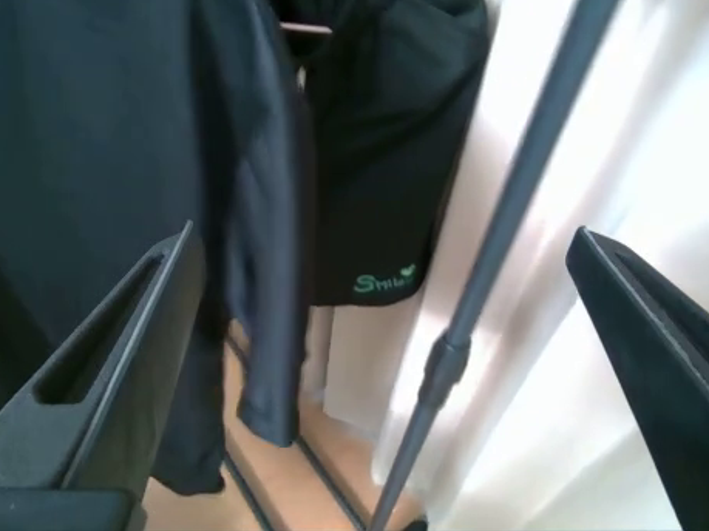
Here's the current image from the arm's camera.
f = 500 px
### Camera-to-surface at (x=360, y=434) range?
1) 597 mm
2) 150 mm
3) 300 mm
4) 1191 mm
4

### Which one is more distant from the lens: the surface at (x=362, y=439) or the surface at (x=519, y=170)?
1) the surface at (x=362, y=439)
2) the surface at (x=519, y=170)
1

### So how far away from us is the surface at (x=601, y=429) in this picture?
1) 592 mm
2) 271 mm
1

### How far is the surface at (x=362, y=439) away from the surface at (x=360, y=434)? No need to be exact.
12 mm

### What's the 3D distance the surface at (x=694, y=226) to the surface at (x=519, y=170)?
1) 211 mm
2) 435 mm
1

